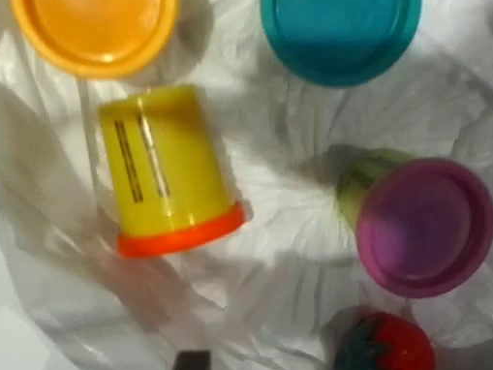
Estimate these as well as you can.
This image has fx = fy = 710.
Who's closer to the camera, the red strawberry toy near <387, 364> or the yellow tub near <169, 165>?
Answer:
the yellow tub
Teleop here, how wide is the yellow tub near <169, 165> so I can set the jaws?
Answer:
4.0 centimetres
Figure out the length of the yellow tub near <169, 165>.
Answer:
5.8 centimetres
